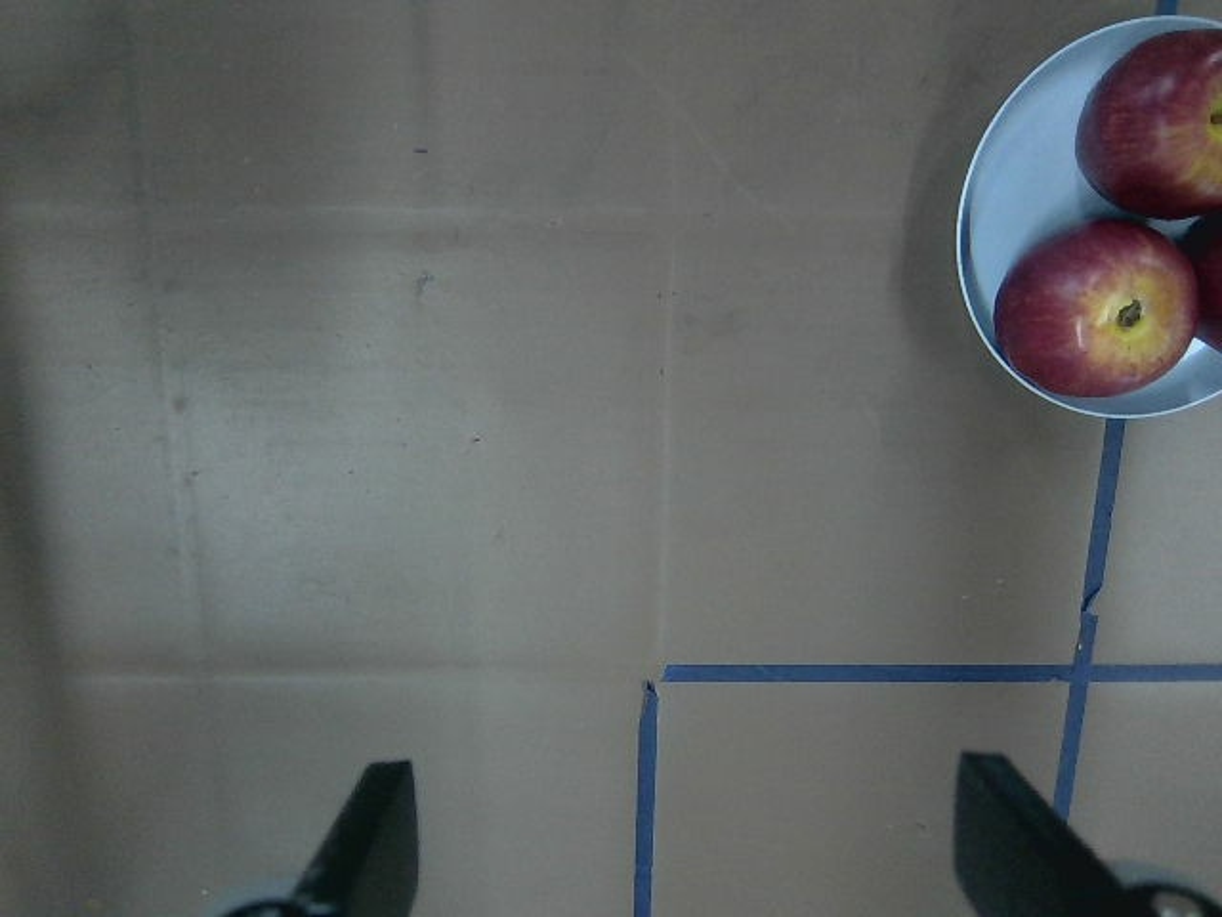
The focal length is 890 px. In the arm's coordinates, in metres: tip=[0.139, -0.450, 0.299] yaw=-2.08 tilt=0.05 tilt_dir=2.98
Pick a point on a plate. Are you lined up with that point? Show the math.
Plate: at (1028, 191)
Where the gripper would land: (632, 483)
Gap right in the image ≈ 0.192 m
Gap up in the image ≈ 0.139 m
Image right, in the arm's axes = (cos(yaw), sin(yaw)) = (cos(-2.08), sin(-2.08)) = (-0.487, -0.873)
Image up, in the arm's axes = (-sin(yaw), cos(yaw)) = (0.873, -0.487)
Move = gap right × image right + gap up × image up = 0.192 × (-0.487, -0.873) + 0.139 × (0.873, -0.487) = (0.028, -0.235) m
Target = tip + move = (0.139, -0.450) + (0.028, -0.235) = (0.167, -0.685) m
Distance to move = √(0.028² + (-0.235)²) = 0.237 m
Lined up (within 0.02 m)? 0.237 ≥ 0.02, so no
